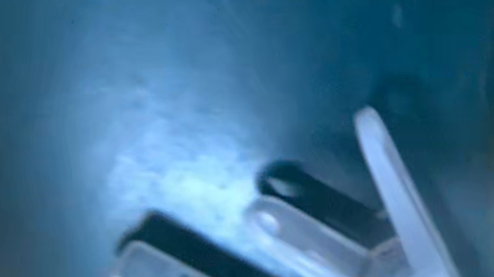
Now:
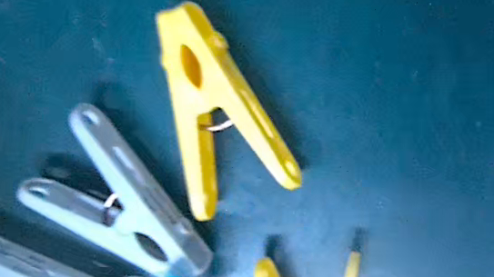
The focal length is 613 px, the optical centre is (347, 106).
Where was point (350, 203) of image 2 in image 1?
out of view
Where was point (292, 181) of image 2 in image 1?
out of view
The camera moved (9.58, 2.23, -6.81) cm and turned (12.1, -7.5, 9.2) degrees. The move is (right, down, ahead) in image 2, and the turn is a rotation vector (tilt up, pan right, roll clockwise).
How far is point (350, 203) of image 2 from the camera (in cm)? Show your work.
Same point in image 1: out of view, so can't triangulate
Depth by eye ≈ 18.1 cm
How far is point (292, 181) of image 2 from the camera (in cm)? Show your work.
Same point in image 1: out of view, so can't triangulate
Depth by eye ≈ 17.2 cm
